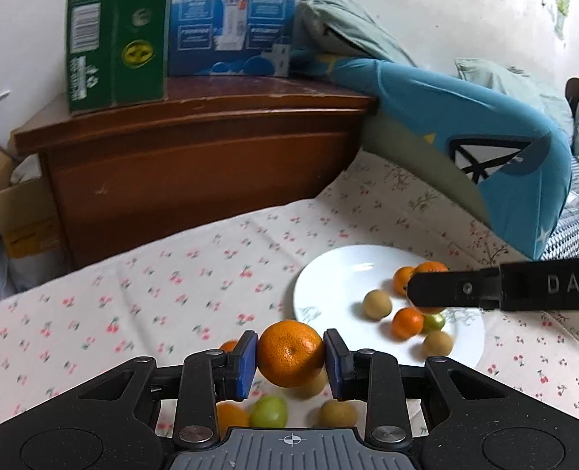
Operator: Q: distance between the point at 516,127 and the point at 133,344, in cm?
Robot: roughly 45.1 cm
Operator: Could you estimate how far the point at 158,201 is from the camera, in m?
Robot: About 0.407 m.
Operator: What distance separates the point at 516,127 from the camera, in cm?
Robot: Maybe 29.0 cm.
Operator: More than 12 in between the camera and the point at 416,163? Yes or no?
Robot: yes
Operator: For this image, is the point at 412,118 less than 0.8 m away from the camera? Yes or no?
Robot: yes
